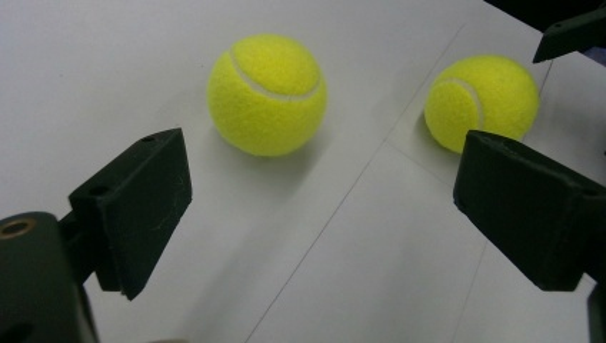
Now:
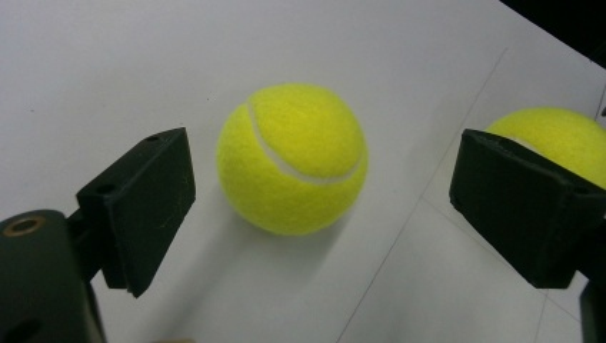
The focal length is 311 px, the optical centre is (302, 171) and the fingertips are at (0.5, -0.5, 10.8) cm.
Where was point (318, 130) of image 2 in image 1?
[280, 59]
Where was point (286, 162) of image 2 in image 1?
[256, 82]
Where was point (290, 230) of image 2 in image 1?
[266, 147]
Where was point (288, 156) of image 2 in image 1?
[258, 78]
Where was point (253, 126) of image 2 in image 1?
[232, 61]
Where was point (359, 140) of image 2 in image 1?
[315, 72]
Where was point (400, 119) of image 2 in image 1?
[367, 80]
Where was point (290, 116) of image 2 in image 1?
[260, 51]
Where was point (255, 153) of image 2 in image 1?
[233, 79]
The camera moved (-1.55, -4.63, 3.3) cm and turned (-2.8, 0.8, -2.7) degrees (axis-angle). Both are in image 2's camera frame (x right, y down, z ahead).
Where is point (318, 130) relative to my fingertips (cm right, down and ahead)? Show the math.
In image 1: (280, 59)
Lens distortion: small
With the camera's turn undone = (280, 59) rotated by (2.8, -0.8, 2.7) degrees = (281, 40)
Disparity in y = 40 - 130 = -90 px
Pixels from centre = 40 - 171 = -131 px
Depth = (focal length × move down - pixels from centre × move ahead) / disparity = (311 × (-4.63) - (-131) × 3.3) / (-90) = (-1439.93 - (-432.3)) / (-90) = -1007.63 / (-90) = 11.2 cm
Right of the camera = (x - centre x) × depth / focal length = (318 - 302) × 11.2 / 311 = 0.6 cm
Down from the camera = (y - centre y) × depth / focal length = (130 - 171) × 11.2 / 311 = -1.5 cm
Offset = (right, down, depth) - fingertips = (0.6, -1.5, 11.2) - (0.5, -0.5, 10.8) = (0.1, -1.0, 0.4) cm
Between the fingers? maybe
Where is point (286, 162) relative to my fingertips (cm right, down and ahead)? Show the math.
In image 1: (256, 82)
Lens distortion: small
With the camera's turn undone = (256, 82) rotated by (2.8, -0.8, 2.7) degrees = (255, 63)
Disparity in y = 63 - 162 = -99 px
Pixels from centre = 63 - 171 = -108 px
Depth = (focal length × move down - pixels from centre × move ahead) / disparity = (311 × (-4.63) - (-108) × 3.3) / (-99) = (-1439.93 - (-356.4)) / (-99) = -1083.53 / (-99) = 10.9 cm
Right of the camera = (x - centre x) × depth / focal length = (286 - 302) × 10.9 / 311 = -0.6 cm
Down from the camera = (y - centre y) × depth / focal length = (162 - 171) × 10.9 / 311 = -0.3 cm
Offset = (right, down, depth) - fingertips = (-0.6, -0.3, 10.9) - (0.5, -0.5, 10.8) = (-1.1, 0.2, 0.1) cm
Between the fingers? yes
